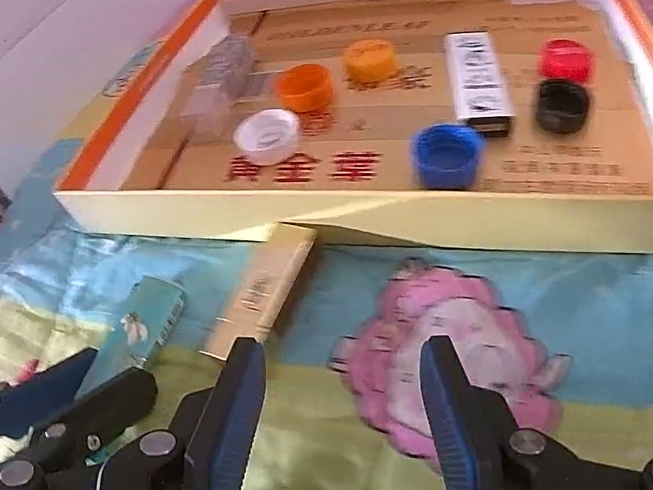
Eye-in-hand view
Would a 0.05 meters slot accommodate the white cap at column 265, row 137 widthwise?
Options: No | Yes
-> Yes
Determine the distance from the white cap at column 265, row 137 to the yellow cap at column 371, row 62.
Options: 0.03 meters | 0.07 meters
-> 0.07 meters
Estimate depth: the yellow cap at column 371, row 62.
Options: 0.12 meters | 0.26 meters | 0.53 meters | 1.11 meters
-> 0.26 meters
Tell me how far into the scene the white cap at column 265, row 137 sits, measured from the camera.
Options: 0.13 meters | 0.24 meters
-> 0.24 meters
